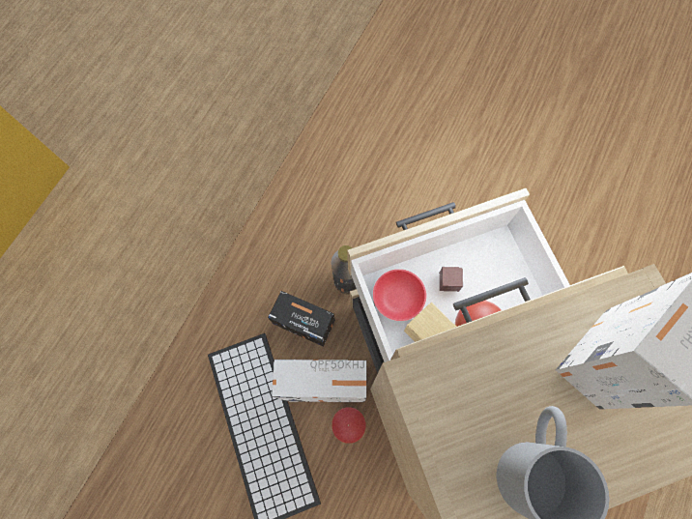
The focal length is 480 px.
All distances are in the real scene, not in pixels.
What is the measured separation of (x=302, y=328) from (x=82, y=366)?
1.259 m

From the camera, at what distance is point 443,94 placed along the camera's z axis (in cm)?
124.2

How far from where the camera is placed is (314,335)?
38.43 inches

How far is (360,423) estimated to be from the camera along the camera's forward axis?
3.081 feet

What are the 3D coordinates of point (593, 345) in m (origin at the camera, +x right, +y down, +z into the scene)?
(0.250, 0.087, 0.491)

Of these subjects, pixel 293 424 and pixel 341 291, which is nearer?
pixel 293 424

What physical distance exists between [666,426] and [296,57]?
7.000 ft

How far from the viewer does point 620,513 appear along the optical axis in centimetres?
93.3

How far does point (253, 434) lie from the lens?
3.204 feet

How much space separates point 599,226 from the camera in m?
1.119

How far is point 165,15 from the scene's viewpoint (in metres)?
2.339

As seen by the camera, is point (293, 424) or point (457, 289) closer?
point (457, 289)

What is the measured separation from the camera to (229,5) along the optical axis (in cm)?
235.1

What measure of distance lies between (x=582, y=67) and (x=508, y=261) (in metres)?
0.741

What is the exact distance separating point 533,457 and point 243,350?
0.709m

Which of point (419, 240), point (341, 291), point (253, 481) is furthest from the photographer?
point (341, 291)

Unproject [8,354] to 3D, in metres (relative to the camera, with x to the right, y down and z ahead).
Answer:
(-1.301, 0.366, 1.830)

